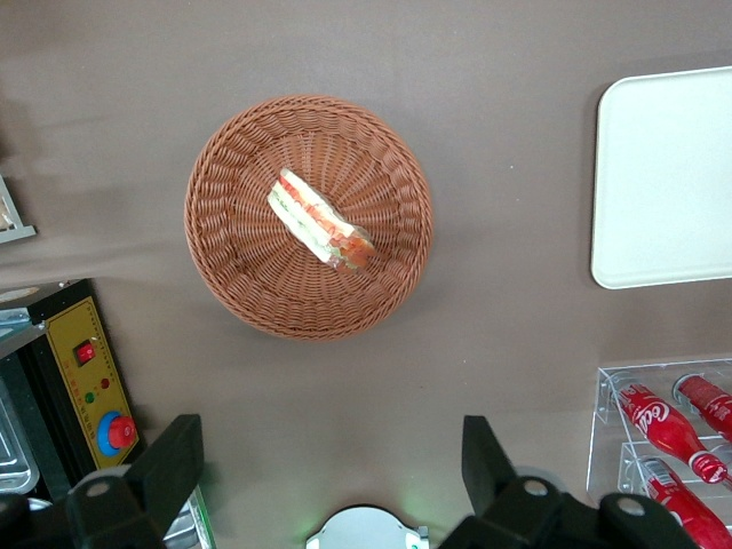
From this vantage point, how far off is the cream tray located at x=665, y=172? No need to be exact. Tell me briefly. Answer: It's about 56 cm away.
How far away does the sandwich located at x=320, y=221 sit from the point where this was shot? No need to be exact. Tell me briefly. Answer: Looks like 48 cm.
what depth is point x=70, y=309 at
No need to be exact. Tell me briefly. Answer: It's 55 cm away.
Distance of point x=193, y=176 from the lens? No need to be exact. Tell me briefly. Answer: 51 cm, roughly.
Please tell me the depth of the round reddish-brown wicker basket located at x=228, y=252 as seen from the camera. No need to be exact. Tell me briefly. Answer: Somewhere near 57 cm.
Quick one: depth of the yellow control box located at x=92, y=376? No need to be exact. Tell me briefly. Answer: Roughly 57 cm from the viewpoint.
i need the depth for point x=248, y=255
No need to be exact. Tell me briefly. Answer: The camera is 58 cm from point x=248, y=255.
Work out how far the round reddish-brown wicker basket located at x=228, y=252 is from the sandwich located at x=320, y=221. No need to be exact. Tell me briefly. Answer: My estimate is 16 cm.
